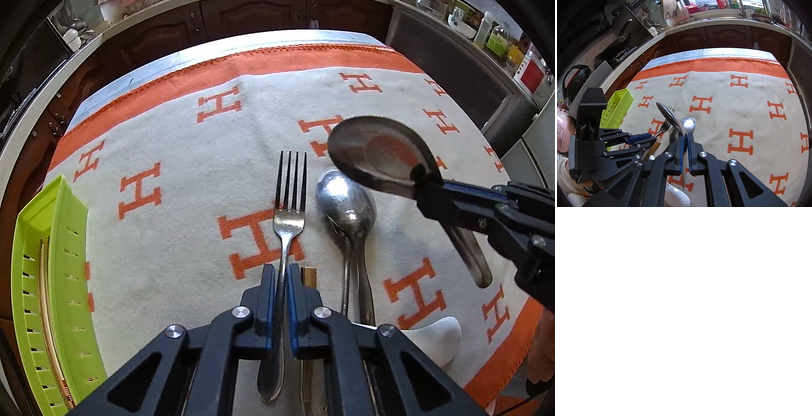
**Question:** Estimate how far the large steel spoon located at [668, 114] lies from the spot at pixel [741, 141] in the physical scene. In m, please. Format: JSON
**Answer:** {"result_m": 0.126}

**Question:** So which is further, the spot at pixel [700, 157] or the large steel spoon located at [668, 114]? Format: JSON
**Answer:** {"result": "large steel spoon located at [668, 114]"}

**Question:** How far from the camera would you say the spot at pixel [639, 82] is (m)? Format: JSON
**Answer:** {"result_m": 0.375}

**Question:** Work out how far the spot at pixel [689, 114] is from the camera's viewpoint. In m, please. Format: JSON
**Answer:** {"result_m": 0.204}

**Question:** What is the depth value of the spot at pixel [642, 50] (m)? Format: JSON
**Answer:** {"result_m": 0.512}

**Question:** Camera-to-spot at pixel [722, 102] range (m)? Format: JSON
**Answer:** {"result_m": 0.194}

**Question:** Depth estimate for the spot at pixel [741, 141], please. In m, please. Format: JSON
**Answer:** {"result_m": 0.138}

**Question:** Say how far the spot at pixel [722, 102] is from the spot at pixel [689, 114]. In m, please. Format: JSON
**Answer:** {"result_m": 0.076}

